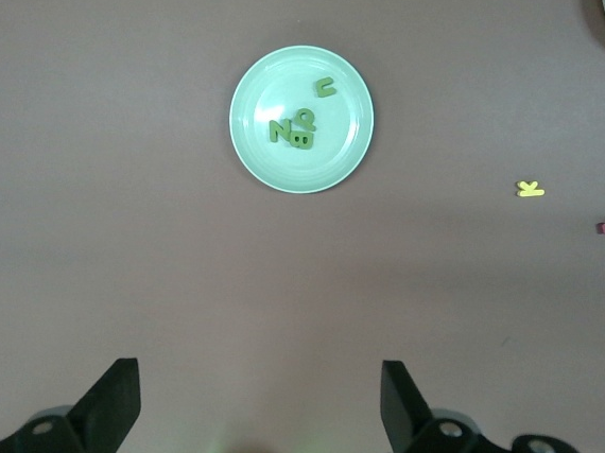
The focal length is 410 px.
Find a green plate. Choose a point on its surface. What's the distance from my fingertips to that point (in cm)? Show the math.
Where the fingertips would meet: pixel (259, 383), depth ≈ 16.4 cm
Green plate: pixel (257, 156), depth ≈ 59.6 cm
Forward = object depth − fingertip depth = 59.6 − 16.4 = 43.2 cm
Right of the fingertips ≈ -3.1 cm
Down from the fingertips ≈ -16.6 cm
Total distance = √(forward² + right² + down²) = √(43.2² + (-3.1)² + (-16.6)²) = 46.4 cm
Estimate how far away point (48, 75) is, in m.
0.604
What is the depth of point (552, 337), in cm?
63.1
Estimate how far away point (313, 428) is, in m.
0.686
